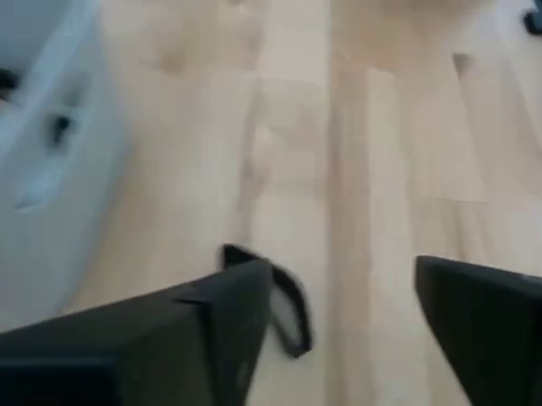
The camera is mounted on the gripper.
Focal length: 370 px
> Tell me how far into the scene pixel [308, 226] sits, measured from the camera.
A: 12 cm
B: 19 cm
B
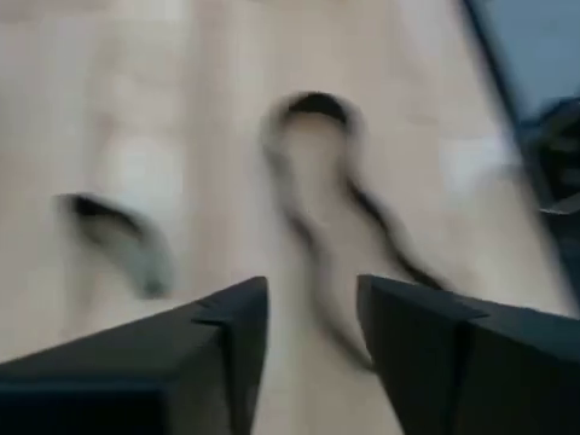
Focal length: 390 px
> Tell me how far into the scene pixel [148, 226] sits, measured from the camera.
A: 18 cm
B: 35 cm
A
